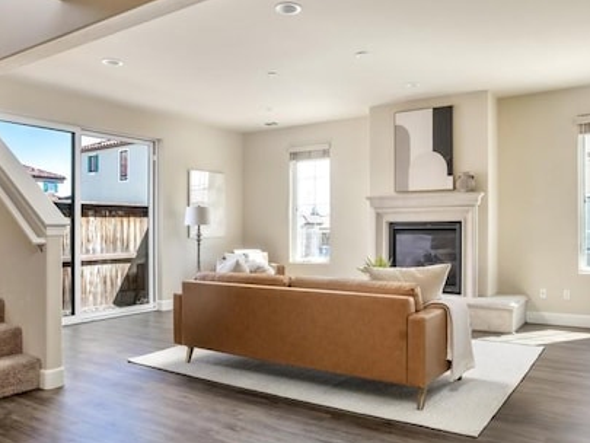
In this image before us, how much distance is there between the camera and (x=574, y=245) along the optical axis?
576 cm

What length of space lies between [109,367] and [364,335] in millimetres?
2205

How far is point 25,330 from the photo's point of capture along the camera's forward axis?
379 cm

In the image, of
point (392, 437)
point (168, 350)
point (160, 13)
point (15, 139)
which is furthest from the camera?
point (15, 139)

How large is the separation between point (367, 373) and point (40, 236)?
2494mm

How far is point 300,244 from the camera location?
807cm

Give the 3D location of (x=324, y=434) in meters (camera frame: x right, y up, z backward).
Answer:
(0.16, -1.18, -2.72)

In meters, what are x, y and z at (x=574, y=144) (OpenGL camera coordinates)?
(3.30, 0.90, -5.78)

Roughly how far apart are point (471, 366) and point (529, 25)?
275cm

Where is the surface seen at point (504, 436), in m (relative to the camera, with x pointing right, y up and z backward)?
(1.15, -1.18, -2.65)

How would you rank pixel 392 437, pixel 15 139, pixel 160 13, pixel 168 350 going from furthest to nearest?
pixel 15 139
pixel 168 350
pixel 160 13
pixel 392 437

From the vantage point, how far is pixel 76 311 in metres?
6.11

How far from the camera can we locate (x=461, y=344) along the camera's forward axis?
3.46m

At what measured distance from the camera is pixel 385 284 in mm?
3333

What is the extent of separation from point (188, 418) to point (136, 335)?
2.60 meters

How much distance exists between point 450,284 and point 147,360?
372 centimetres

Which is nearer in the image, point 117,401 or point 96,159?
point 117,401

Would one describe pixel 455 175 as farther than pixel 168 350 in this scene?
Yes

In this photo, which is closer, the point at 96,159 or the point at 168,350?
the point at 168,350

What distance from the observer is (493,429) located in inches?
108

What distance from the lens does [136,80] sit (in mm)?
5665

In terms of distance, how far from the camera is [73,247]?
6.14m

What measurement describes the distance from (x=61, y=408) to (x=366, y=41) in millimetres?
3676
